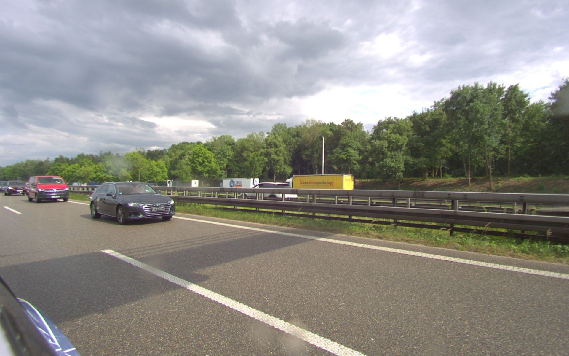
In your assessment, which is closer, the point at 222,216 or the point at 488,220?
the point at 488,220

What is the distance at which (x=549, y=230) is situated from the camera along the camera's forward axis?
5608mm

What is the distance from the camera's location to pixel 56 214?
1397cm

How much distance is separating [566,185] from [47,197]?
2181 inches

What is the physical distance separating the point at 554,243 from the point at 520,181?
156 ft

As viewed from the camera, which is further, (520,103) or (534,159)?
(534,159)

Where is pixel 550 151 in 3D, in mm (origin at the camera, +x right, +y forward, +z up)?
(43758, 47816, 4035)

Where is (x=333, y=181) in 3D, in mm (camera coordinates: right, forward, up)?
(9226, 51050, -778)

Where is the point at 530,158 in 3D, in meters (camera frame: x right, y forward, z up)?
(53.13, 62.70, 3.77)

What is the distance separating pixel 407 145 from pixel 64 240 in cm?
5367

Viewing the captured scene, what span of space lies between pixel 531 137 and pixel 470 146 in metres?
15.7

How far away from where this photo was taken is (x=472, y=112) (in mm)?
46768

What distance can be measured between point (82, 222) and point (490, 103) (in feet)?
165

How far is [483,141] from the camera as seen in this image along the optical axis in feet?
152

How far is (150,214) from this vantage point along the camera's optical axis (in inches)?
415

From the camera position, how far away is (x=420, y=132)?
5452 centimetres

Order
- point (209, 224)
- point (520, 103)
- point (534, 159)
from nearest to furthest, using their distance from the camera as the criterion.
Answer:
1. point (209, 224)
2. point (520, 103)
3. point (534, 159)

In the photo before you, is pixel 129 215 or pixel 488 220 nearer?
pixel 488 220

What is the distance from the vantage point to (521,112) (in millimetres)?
44891

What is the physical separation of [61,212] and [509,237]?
18.0 metres

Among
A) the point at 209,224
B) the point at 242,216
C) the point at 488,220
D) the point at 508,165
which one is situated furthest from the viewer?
the point at 508,165

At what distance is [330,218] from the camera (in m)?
9.11

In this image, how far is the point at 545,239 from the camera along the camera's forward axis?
230 inches
